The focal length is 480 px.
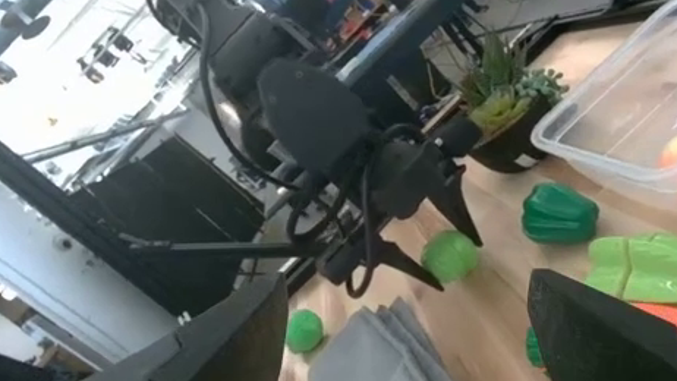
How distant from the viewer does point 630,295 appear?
0.245 meters

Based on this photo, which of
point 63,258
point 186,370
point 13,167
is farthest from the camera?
point 63,258

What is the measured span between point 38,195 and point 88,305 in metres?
3.502

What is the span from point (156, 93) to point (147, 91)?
7.9 cm

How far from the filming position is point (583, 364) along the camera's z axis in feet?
0.263

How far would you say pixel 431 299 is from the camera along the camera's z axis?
0.453 metres

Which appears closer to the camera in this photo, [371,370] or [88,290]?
[371,370]

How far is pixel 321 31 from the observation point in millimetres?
1281

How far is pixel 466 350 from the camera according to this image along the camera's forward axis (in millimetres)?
361

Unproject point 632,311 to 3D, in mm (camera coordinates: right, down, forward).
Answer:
(50, 21, 78)

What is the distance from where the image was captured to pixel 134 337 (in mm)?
3910

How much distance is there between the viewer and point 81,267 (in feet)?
12.614

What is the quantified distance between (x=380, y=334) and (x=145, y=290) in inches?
18.48

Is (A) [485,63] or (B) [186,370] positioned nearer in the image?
(B) [186,370]

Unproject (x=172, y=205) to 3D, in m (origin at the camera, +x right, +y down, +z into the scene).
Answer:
(-1.705, 0.161, 4.995)

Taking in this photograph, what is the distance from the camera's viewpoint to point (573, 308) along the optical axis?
0.083m

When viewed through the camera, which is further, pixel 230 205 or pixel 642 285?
pixel 230 205

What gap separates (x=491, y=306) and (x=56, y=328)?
13.267ft

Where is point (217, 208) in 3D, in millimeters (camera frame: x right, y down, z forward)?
(-1311, 203, 5276)

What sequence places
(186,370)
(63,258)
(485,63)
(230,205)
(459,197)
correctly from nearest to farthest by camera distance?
(186,370) < (459,197) < (485,63) < (63,258) < (230,205)

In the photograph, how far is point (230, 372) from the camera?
2.84 inches

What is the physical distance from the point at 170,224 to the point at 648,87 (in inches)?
193.15

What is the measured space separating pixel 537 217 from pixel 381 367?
0.181m
